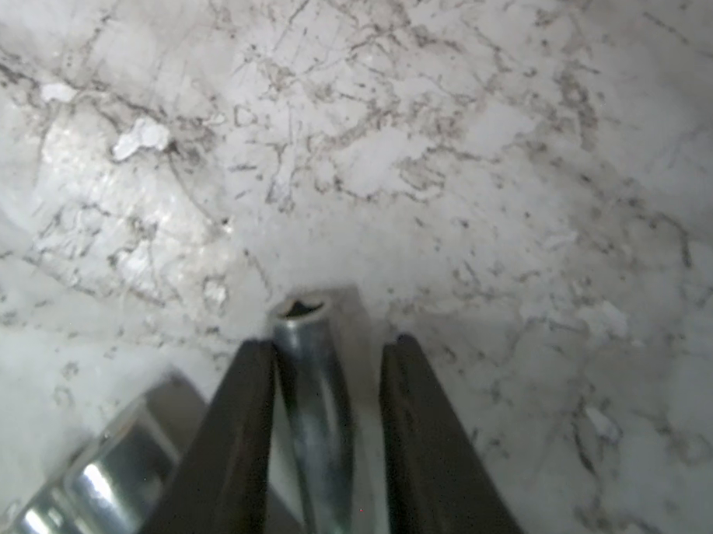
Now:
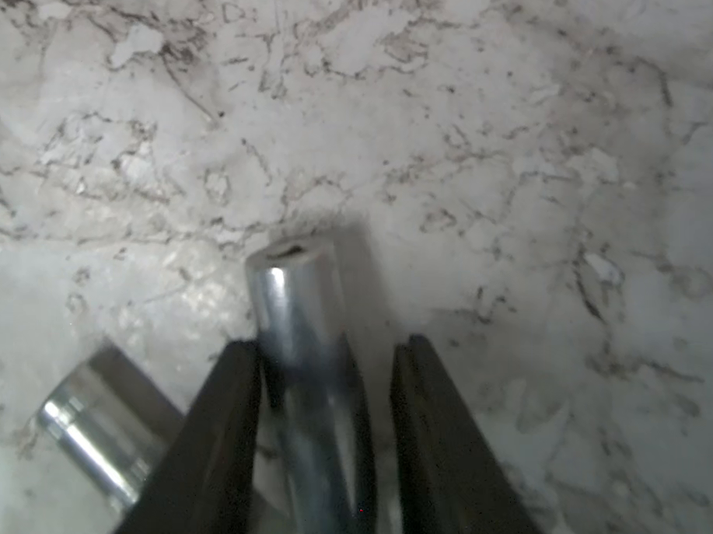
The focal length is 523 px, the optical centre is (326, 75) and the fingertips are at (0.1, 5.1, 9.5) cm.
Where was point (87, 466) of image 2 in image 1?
out of view
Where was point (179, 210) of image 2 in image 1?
[174, 315]
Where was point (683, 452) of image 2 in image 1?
out of view
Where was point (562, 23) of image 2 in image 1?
[586, 168]
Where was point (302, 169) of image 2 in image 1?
[304, 288]
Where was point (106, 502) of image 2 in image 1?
out of view
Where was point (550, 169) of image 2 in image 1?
[558, 318]
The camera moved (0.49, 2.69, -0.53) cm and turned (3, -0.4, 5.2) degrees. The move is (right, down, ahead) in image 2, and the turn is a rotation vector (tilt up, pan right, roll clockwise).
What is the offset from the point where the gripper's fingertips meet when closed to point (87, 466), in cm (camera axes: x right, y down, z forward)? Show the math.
Match in image 1: out of view, so can't triangulate
Depth: about 9.5 cm
Right of the camera: about -4.4 cm
Down from the camera: about 6.7 cm
Offset = (right, down, depth) - fingertips = (-4.4, 6.7, 9.5) - (0.1, 5.1, 9.5) = (-4.5, 1.6, 0.0) cm
Between the fingers? maybe
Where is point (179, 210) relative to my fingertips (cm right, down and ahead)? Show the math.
Match in image 1: (174, 315)
Lens distortion: small
Corrected for the turn = (174, 315) rotated by (-3, 0.4, -5.2) degrees = (198, 362)
Parallax in y = 362 - 210 = 152 px
Pixels from centre = 362 - 75 = 287 px
Depth = (focal length * move down - pixels from centre * move ahead) / parallax = (523 * 2.69 - 287 * (-0.53)) / 152 = (1406.87 - (-152.11)) / 152 = 1558.98 / 152 = 10.3 cm
Right of the camera: about -2.9 cm
Down from the camera: about 2.5 cm
Offset = (right, down, depth) - fingertips = (-2.9, 2.5, 10.3) - (0.1, 5.1, 9.5) = (-3.0, -2.6, 0.8) cm
Between the fingers? no
